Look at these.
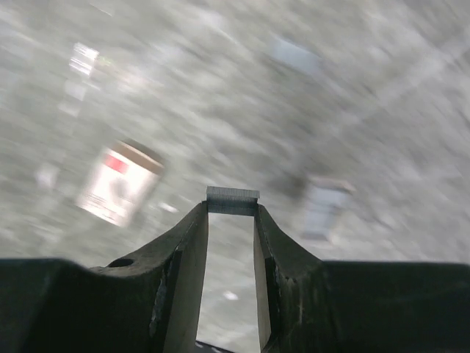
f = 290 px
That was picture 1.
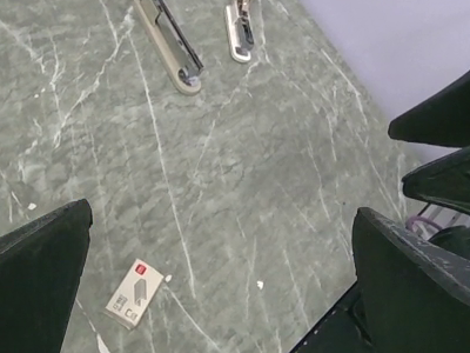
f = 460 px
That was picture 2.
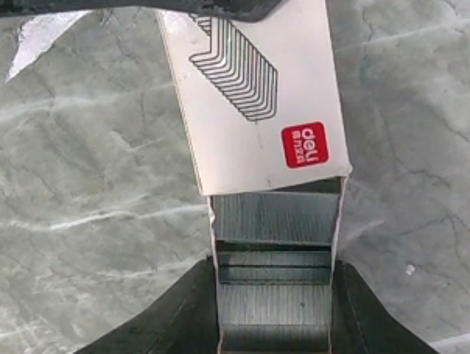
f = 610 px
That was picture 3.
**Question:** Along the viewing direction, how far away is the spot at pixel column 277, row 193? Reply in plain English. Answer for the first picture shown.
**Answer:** The spot at pixel column 277, row 193 appears at a camera distance of 8.4 inches.

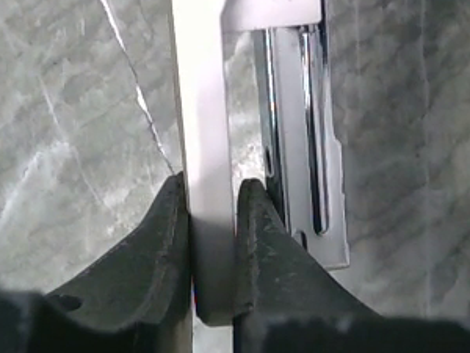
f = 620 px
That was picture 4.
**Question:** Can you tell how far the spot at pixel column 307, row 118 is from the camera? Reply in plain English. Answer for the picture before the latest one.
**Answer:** The spot at pixel column 307, row 118 is at a depth of 4.6 inches.

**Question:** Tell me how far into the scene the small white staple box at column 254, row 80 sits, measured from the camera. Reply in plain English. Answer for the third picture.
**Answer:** Along the camera's viewing axis, the small white staple box at column 254, row 80 is 4.5 inches out.

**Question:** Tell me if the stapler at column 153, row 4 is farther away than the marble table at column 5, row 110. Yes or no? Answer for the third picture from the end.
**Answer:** yes

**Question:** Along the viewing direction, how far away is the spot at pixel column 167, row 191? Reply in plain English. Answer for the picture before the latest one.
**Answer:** The estimated depth of the spot at pixel column 167, row 191 from the camera is 5.7 inches.

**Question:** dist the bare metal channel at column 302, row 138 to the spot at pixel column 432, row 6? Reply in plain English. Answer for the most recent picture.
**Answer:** The distance from the bare metal channel at column 302, row 138 to the spot at pixel column 432, row 6 is 3.0 inches.

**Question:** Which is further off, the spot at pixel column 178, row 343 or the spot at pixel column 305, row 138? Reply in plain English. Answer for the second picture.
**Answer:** Ranking the spot at pixel column 178, row 343 and the spot at pixel column 305, row 138 by depth, the farther comes out as the spot at pixel column 305, row 138.

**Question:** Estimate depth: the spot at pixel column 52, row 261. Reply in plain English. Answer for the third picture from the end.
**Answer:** Measured from the camera, the spot at pixel column 52, row 261 is 4.8 inches away.

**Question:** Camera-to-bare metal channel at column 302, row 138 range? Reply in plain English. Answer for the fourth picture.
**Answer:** As far as I can tell, the bare metal channel at column 302, row 138 is 5.0 inches from the camera.

